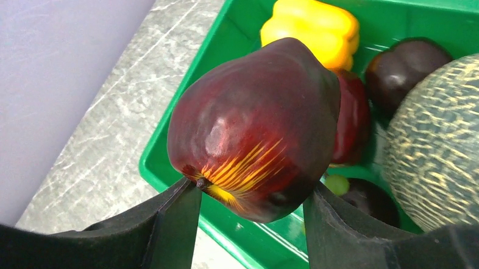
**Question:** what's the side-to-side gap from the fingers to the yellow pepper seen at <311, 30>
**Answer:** 4.6 cm right, approximately.

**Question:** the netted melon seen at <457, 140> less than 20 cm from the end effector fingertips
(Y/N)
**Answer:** Y

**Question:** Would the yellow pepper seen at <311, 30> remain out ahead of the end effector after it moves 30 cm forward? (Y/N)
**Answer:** N

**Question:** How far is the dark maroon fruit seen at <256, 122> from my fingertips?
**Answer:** Distance is 5.8 cm.

